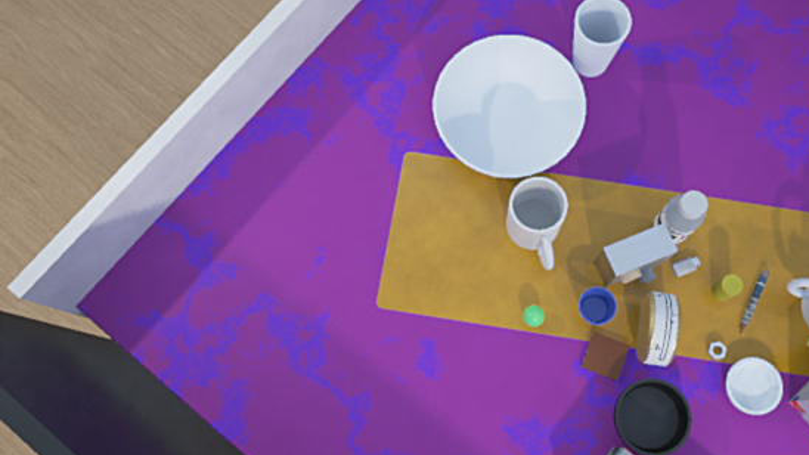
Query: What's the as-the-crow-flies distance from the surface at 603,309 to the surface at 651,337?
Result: 3.7 inches.
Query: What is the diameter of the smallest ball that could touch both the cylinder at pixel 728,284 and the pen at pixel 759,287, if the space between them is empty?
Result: 0.9 inches.
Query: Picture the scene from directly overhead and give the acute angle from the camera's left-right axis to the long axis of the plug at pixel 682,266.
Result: 21°.
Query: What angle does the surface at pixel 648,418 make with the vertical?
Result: 90°.
